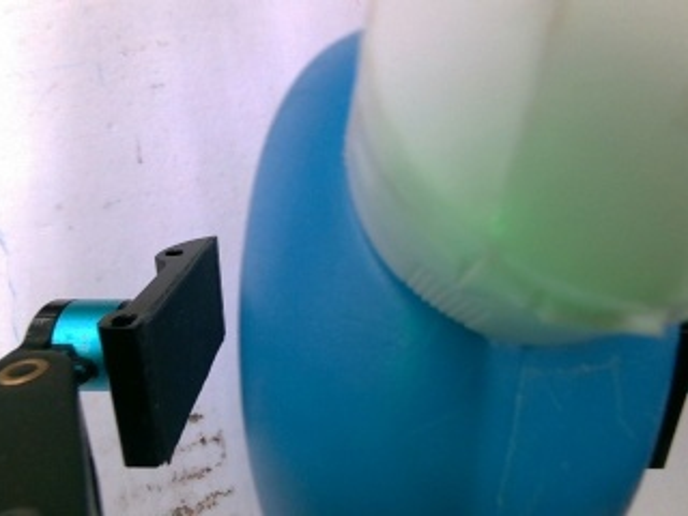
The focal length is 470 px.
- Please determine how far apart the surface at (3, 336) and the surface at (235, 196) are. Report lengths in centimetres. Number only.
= 11.7
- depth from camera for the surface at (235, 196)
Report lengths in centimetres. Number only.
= 22.8
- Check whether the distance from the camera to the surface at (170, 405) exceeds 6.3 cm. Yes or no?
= Yes.
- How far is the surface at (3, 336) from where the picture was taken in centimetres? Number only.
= 19.6
